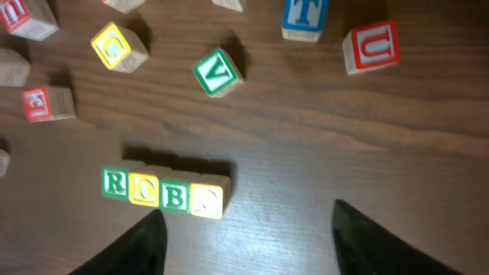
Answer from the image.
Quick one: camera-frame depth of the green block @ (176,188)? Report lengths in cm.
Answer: 22.3 cm
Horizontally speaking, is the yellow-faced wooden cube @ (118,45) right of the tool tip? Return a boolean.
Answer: false
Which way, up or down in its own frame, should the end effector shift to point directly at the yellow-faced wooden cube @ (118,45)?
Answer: up
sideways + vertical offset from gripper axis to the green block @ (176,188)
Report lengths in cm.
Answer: 6.0 cm to the left, then 6.4 cm down
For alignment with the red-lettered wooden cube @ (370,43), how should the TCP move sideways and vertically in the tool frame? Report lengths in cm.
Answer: 9.2 cm to the right, then 5.9 cm up
